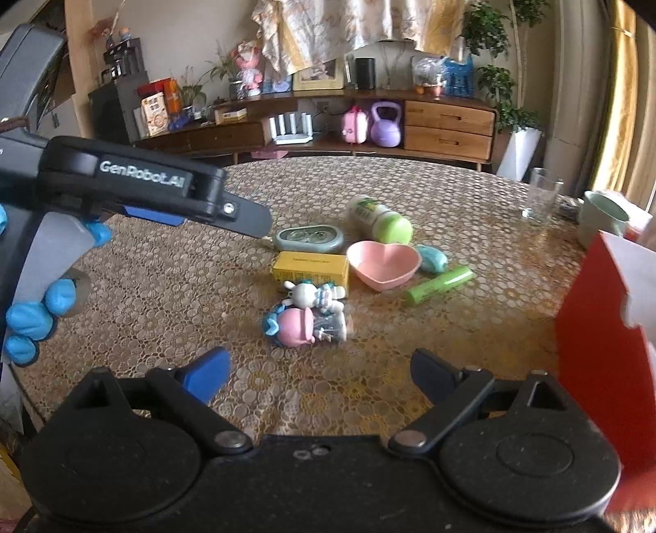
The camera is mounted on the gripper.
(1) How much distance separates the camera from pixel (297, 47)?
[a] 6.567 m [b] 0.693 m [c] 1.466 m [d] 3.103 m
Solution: [c] 1.466 m
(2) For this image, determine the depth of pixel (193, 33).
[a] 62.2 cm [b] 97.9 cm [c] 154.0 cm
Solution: [c] 154.0 cm
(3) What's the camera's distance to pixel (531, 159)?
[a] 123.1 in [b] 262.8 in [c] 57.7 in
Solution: [c] 57.7 in
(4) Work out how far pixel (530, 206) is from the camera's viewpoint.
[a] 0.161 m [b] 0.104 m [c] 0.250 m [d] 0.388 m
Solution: [d] 0.388 m
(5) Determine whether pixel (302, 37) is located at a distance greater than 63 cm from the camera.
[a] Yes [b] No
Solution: [a] Yes
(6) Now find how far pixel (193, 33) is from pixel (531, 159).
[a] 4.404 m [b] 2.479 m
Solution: [b] 2.479 m
